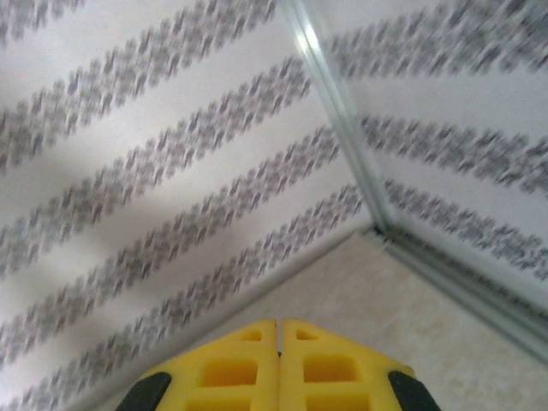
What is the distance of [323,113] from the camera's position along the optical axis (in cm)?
62.0

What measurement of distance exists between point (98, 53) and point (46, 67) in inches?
2.87

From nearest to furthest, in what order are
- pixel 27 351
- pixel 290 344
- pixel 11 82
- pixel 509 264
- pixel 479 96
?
pixel 290 344, pixel 479 96, pixel 509 264, pixel 11 82, pixel 27 351

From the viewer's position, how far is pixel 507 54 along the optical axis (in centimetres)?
28.2

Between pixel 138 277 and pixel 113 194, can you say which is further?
pixel 138 277

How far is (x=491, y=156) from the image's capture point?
0.36 m

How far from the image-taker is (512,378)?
1.221 feet

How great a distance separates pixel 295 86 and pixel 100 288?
1.641ft

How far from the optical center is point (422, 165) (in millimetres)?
495

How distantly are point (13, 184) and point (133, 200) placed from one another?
0.567 ft

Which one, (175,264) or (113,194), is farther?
(175,264)

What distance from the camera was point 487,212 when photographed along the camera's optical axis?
42.1cm

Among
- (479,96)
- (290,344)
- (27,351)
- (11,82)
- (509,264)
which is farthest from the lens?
(27,351)

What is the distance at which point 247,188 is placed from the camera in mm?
625

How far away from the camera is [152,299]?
63.7 centimetres

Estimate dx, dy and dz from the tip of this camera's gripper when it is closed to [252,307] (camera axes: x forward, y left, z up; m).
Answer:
(0.585, 0.045, -0.163)

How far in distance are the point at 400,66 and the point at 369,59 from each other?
0.06 meters

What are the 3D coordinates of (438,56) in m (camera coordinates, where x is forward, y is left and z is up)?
(0.349, -0.172, 0.159)

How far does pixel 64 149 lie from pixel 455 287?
63.6cm

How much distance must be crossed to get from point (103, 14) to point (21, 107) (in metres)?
0.18

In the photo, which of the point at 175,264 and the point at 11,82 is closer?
the point at 11,82

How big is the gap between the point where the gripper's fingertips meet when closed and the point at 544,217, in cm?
37.5

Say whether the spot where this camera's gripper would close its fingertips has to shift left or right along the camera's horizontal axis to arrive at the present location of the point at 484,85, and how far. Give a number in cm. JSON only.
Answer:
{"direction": "right", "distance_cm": 20.1}

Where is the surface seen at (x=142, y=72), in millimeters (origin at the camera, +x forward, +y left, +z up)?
(514, 202, 210)

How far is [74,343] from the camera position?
0.62 meters

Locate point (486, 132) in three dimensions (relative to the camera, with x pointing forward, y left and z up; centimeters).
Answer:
(34.9, -22.2, 8.0)

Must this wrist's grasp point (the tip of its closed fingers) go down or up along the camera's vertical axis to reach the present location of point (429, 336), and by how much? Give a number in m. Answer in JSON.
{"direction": "down", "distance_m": 0.139}
